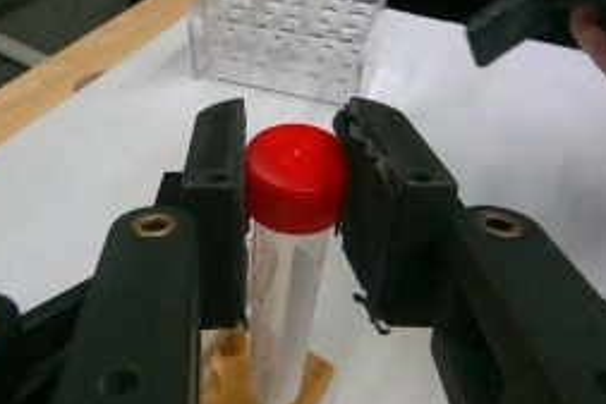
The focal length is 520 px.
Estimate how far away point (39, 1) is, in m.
2.021
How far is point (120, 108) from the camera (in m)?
0.455
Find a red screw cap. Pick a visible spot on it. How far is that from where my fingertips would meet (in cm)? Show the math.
Where the fingertips would meet: pixel (291, 162), depth ≈ 11.4 cm
Red screw cap: pixel (298, 178), depth ≈ 8.5 cm
Forward = object depth - fingertip depth = 8.5 - 11.4 = -2.9 cm
Right of the fingertips ≈ -0.1 cm
Down from the fingertips ≈ 0.1 cm
Total distance = √(forward² + right² + down²) = √((-2.9)² + (-0.1)² + 0.1²) = 2.9 cm
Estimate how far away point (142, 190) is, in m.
0.378
